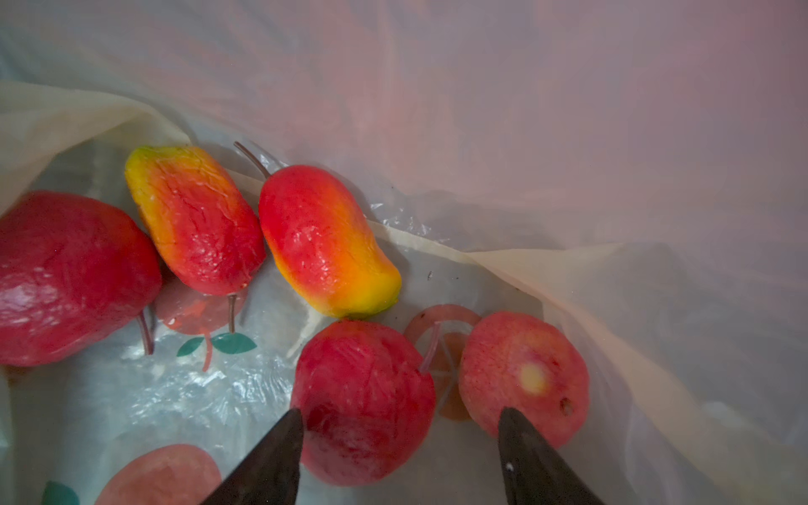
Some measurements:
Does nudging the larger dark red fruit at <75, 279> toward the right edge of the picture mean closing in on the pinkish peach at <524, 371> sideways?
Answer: Yes
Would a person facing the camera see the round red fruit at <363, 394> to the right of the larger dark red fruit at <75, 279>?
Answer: No
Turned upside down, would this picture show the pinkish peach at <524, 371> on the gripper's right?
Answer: No
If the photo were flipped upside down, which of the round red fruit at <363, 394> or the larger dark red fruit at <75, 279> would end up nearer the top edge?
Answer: The round red fruit
